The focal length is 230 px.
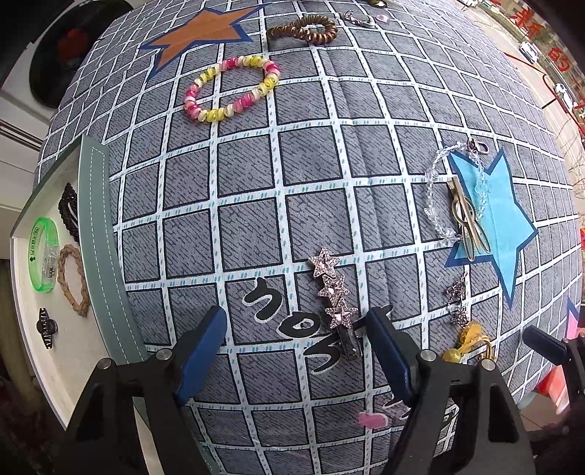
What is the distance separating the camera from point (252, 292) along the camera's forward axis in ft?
0.402

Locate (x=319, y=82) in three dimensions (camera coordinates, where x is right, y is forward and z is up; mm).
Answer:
(18, 129, 120)

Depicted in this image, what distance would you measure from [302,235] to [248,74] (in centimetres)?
13.3

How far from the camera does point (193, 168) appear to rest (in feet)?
0.420

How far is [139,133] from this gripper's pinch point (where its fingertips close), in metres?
0.178

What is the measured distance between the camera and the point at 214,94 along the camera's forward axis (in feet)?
0.432

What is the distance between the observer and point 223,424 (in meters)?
0.117

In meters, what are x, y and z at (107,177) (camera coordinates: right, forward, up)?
(-0.149, 0.127, 0.058)

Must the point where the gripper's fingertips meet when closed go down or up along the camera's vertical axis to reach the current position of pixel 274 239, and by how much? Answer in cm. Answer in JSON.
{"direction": "up", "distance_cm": 4.0}

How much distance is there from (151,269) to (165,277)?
1.3 centimetres

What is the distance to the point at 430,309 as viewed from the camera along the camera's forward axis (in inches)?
4.71

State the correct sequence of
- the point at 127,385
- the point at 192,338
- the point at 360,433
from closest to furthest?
the point at 127,385, the point at 192,338, the point at 360,433

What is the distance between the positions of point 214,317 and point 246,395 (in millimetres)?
63

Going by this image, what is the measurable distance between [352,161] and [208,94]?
119mm

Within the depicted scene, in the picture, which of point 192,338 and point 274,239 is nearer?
point 192,338

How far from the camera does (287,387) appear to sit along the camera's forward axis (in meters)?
0.119

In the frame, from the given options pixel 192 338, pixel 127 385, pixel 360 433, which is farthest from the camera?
pixel 360 433

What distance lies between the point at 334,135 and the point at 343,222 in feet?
0.185

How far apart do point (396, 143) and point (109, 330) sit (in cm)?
21.5

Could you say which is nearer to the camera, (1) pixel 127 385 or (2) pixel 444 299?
(1) pixel 127 385

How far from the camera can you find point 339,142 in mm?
126

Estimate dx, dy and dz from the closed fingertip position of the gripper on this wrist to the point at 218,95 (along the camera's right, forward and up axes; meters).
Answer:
(-0.056, 0.001, 0.149)

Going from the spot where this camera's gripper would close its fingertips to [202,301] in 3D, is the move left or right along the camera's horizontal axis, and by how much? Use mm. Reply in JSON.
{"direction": "left", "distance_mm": 54}

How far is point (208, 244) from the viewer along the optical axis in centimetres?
12.5

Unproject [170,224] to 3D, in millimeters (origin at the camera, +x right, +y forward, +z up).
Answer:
(-78, 126, 15)

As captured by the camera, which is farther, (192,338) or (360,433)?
(360,433)

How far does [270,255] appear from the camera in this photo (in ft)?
0.406
